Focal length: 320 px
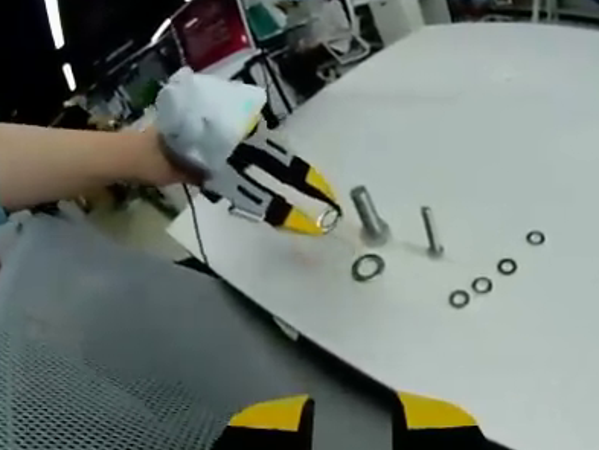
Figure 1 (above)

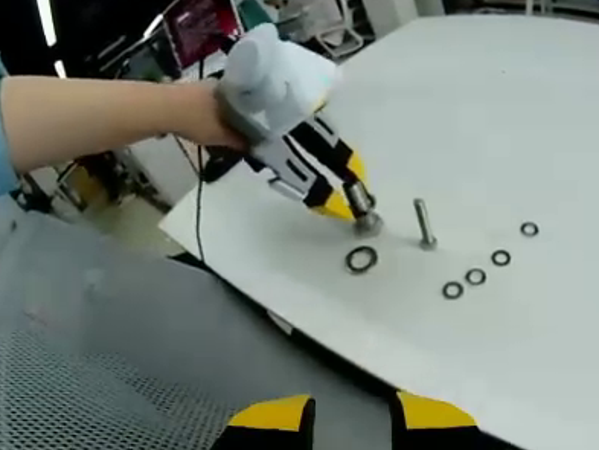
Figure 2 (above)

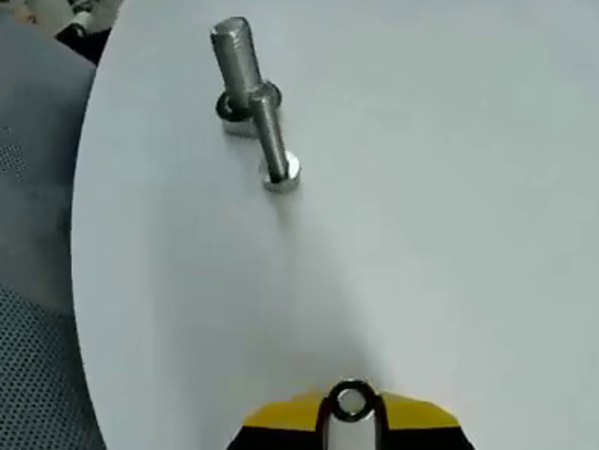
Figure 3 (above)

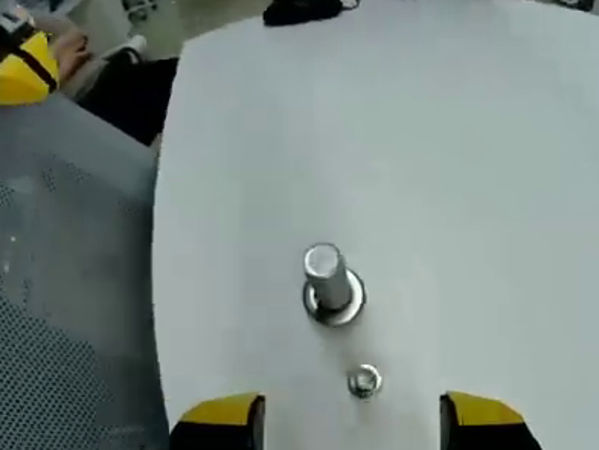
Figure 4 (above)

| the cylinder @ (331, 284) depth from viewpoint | 5.9 inches |
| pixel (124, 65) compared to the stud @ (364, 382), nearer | The stud @ (364, 382) |
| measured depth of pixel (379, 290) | 7.9 inches |
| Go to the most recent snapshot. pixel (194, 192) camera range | 10.7 inches |
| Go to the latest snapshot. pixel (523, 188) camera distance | 8.4 inches |
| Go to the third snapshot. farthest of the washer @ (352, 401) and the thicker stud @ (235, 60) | The thicker stud |
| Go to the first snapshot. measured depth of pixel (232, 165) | 12.2 inches |
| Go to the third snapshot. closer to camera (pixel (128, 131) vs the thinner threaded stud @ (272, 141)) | The thinner threaded stud @ (272, 141) |
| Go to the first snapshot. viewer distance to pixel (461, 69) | 23.8 inches |
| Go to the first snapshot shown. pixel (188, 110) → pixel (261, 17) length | 85.6 inches |
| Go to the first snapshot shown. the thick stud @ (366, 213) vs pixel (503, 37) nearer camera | The thick stud @ (366, 213) |
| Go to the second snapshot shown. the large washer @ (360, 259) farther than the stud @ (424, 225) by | 1.9 inches |
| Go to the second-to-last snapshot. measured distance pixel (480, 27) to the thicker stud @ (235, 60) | 9.7 inches |
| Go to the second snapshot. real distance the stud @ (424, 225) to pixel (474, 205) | 3.2 inches |
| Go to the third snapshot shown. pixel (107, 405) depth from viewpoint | 4.9 inches |
